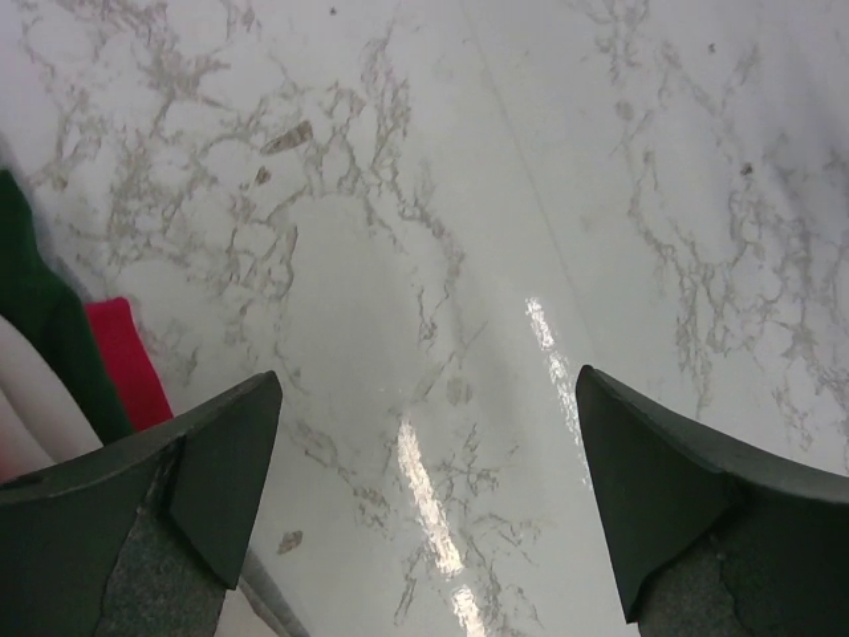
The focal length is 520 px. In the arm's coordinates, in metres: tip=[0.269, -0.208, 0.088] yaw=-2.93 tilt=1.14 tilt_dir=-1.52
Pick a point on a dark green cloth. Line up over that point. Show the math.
Dark green cloth: pixel (43, 308)
Going straight down, the gripper lands at: (366, 404)
Offset right in the image ≈ -0.104 m
Offset up in the image ≈ 0.020 m
Image right, in the arm's axes = (cos(yaw), sin(yaw)) = (cos(-2.93), sin(-2.93)) = (-0.978, -0.210)
Image up, in the arm's axes = (-sin(yaw), cos(yaw)) = (0.210, -0.978)
Move = offset right × image right + offset up × image up = -0.104 × (-0.978, -0.210) + 0.020 × (0.210, -0.978) = (0.106, 0.002) m
New position = tip + move = (0.269, -0.208) + (0.106, 0.002) = (0.375, -0.206) m
Distance to move = √(0.106² + 0.002²) = 0.106 m
Lined up before the move (within 0.02 m)? 0.106 ≥ 0.02, so no
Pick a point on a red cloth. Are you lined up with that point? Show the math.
Red cloth: pixel (130, 370)
Going straight down, the gripper lands at: (366, 404)
Offset right in the image ≈ -0.086 m
Offset up in the image ≈ 0.007 m
Image right, in the arm's axes = (cos(yaw), sin(yaw)) = (cos(-2.93), sin(-2.93)) = (-0.978, -0.210)
Image up, in the arm's axes = (-sin(yaw), cos(yaw)) = (0.210, -0.978)
Move = offset right × image right + offset up × image up = -0.086 × (-0.978, -0.210) + 0.007 × (0.210, -0.978) = (0.086, 0.011) m
New position = tip + move = (0.269, -0.208) + (0.086, 0.011) = (0.355, -0.197) m
Distance to move = √(0.086² + 0.011²) = 0.087 m
Lined up (within 0.02 m)? 0.087 ≥ 0.02, so no
